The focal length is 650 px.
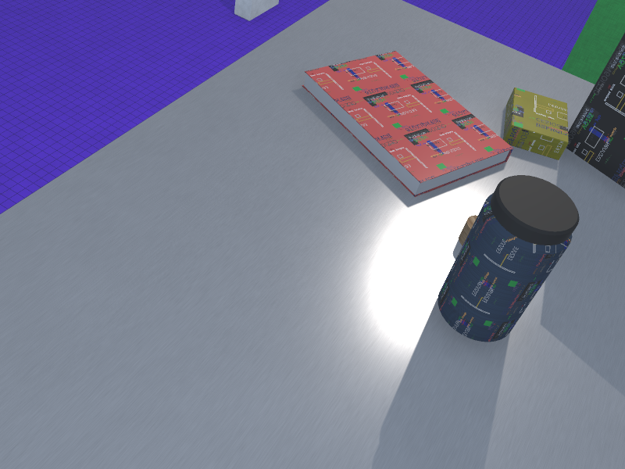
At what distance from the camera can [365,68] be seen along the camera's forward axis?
82.5cm

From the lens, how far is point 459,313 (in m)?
0.562

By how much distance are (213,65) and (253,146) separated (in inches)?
59.77

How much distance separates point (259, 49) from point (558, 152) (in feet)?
1.307

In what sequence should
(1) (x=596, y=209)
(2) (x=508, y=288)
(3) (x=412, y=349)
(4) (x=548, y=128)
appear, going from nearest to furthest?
1. (2) (x=508, y=288)
2. (3) (x=412, y=349)
3. (1) (x=596, y=209)
4. (4) (x=548, y=128)

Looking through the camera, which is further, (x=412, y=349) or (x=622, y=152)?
(x=622, y=152)

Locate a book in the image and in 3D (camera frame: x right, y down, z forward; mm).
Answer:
(406,121), at (110, -132, 759)

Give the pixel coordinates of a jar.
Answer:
[507, 256]

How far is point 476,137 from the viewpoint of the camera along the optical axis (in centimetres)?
76.2

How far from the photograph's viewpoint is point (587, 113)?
2.560 feet

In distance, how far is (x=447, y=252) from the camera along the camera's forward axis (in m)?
0.651

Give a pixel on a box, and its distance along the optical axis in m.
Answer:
(536, 123), 0.794 m

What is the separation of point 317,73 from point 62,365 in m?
0.467

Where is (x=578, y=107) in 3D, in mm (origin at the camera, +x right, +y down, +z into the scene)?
(366, -175, 895)

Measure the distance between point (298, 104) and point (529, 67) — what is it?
383 millimetres

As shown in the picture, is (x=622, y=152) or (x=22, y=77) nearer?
(x=622, y=152)

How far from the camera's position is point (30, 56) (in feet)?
6.525

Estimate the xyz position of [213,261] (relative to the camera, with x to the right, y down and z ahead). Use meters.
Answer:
(-0.089, 0.024, 0.588)

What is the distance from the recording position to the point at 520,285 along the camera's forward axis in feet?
1.695

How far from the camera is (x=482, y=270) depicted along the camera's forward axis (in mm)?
522
